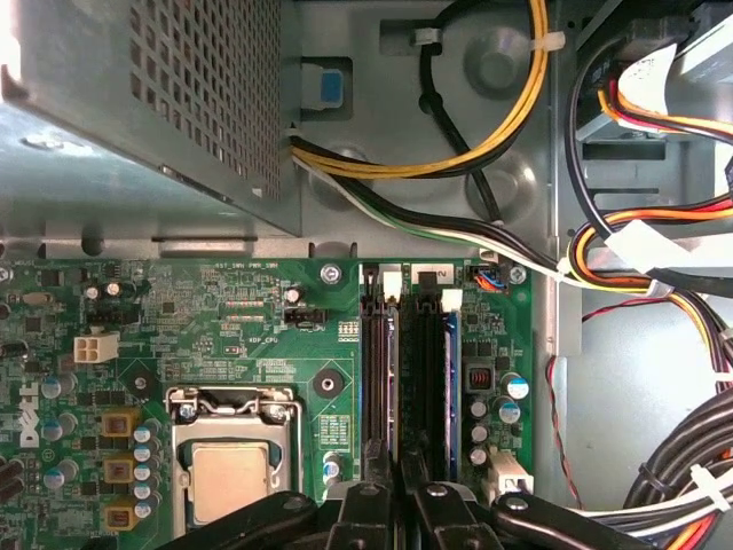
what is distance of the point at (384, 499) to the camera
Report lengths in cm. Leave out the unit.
10.0
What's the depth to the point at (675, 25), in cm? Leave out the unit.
11.2
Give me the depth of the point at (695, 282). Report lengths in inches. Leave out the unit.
4.5
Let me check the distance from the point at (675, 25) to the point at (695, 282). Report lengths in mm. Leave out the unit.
65
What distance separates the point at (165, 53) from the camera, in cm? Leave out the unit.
6.5
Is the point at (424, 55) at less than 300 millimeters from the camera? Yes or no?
Yes
